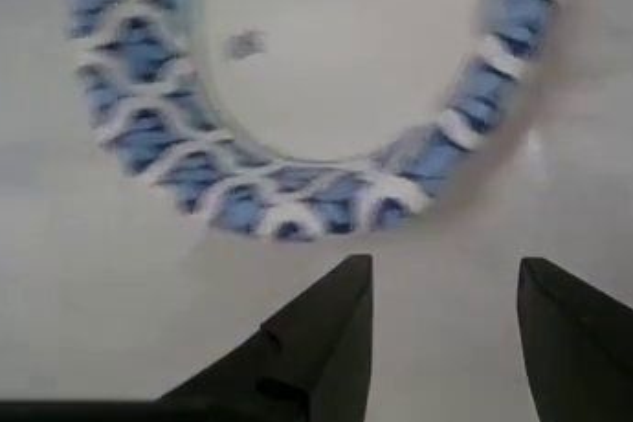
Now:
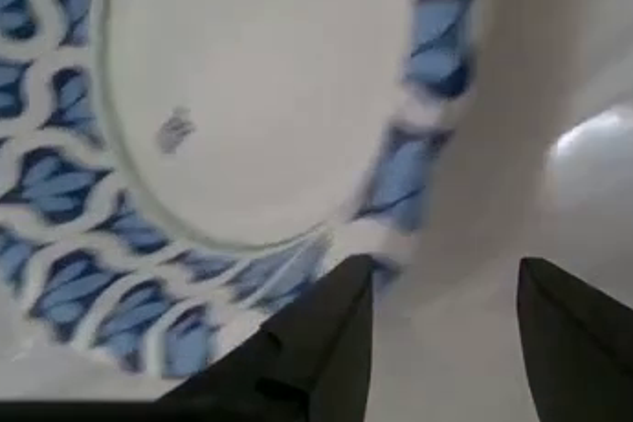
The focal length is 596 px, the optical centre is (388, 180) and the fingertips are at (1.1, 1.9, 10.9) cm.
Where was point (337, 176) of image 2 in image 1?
[368, 133]
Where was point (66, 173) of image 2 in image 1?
[151, 44]
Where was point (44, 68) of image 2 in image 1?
out of view
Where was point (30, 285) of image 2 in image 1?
[112, 123]
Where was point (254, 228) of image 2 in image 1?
[289, 142]
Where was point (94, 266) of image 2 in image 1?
[163, 125]
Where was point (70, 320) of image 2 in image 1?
[142, 160]
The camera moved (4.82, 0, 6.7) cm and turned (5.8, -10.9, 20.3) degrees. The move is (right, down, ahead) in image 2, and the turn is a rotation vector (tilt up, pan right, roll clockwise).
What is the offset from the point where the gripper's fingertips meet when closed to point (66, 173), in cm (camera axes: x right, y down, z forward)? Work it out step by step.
In image 1: (151, 44)
Lens distortion: small
Without the rotation = (151, 44) rotated by (-5.8, 10.9, -20.3) degrees = (255, 176)
Disparity in x = 255 - 66 = 189 px
Pixels from centre = 255 - 388 = -133 px
Depth = (focal length * move right - pixels from centre * move ahead) / disparity = (596 * 4.82 - (-133) * 6.7) / 189 = (2872.72 - (-891.1)) / 189 = 3763.82 / 189 = 19.9 cm
Right of the camera = (x - centre x) * depth / focal length = (66 - 388) * 19.9 / 596 = -10.8 cm
Down from the camera = (y - centre y) * depth / focal length = (173 - 180) * 19.9 / 596 = -0.2 cm
From the fingertips = (right, down, depth) - fingertips = (-10.8, -0.2, 19.9) - (1.1, 1.9, 10.9) = (-11.9, -2.1, 9.0) cm
Between the fingers? no
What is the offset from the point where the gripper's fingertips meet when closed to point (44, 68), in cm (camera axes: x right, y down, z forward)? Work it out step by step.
In image 1: out of view, so can't triangulate
Depth ≈ 19.4 cm
Right of the camera = (x - centre x) * depth / focal length = (44 - 388) * 19.4 / 596 = -11.2 cm
Down from the camera = (y - centre y) * depth / focal length = (68 - 180) * 19.4 / 596 = -3.6 cm
From the fingertips = (right, down, depth) - fingertips = (-11.2, -3.6, 19.4) - (1.1, 1.9, 10.9) = (-12.3, -5.5, 8.5) cm
Between the fingers? no
